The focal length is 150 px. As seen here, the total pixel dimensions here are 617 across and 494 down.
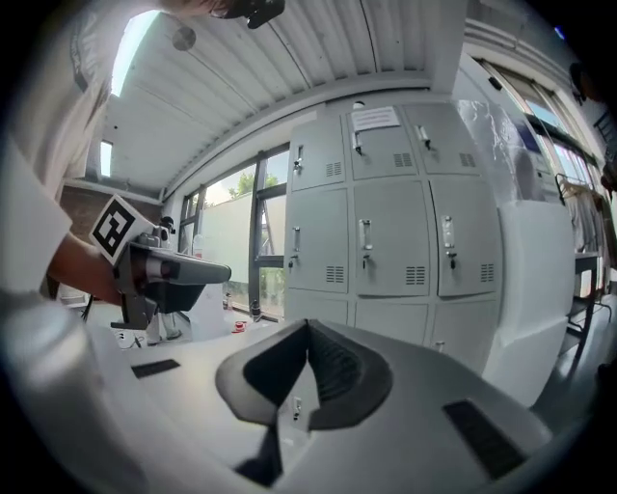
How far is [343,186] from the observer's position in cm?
56.5

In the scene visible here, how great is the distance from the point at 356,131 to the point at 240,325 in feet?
5.25

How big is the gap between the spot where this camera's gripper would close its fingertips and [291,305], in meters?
0.55

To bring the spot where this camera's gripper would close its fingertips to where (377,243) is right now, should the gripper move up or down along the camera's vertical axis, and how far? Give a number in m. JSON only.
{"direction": "up", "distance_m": 0.063}

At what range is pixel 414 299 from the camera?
42.3 centimetres

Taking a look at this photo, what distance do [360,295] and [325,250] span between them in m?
0.22

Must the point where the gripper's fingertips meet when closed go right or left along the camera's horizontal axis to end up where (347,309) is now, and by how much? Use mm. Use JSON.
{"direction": "right", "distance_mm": 150}

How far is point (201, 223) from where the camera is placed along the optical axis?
7.906 feet

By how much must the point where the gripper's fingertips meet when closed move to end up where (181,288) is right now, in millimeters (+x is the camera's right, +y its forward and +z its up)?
(-178, 59, -8)

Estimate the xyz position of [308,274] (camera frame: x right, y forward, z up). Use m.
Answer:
(-0.008, 0.594, -0.116)

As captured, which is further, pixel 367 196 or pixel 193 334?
pixel 193 334

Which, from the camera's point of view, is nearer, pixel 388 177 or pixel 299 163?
pixel 388 177

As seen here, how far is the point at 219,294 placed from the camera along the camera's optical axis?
4.257 feet

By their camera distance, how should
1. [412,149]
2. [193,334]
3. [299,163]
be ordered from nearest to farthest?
1. [412,149]
2. [299,163]
3. [193,334]

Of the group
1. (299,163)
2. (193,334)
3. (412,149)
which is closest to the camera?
(412,149)

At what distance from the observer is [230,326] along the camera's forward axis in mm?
1313

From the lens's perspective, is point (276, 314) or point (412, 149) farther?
point (276, 314)

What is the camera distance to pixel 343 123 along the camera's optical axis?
0.59m

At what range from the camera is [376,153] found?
51.9 cm

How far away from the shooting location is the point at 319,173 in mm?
617

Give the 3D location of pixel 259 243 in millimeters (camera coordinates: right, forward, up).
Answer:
(-612, 1723, 36)

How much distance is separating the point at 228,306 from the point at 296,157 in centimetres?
187.6

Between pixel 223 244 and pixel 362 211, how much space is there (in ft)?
7.02

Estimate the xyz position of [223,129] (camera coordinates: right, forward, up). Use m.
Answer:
(-1.271, 1.601, 1.714)

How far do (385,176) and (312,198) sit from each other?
1.024 feet

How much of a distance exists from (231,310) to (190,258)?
6.354ft

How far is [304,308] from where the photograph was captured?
587 mm
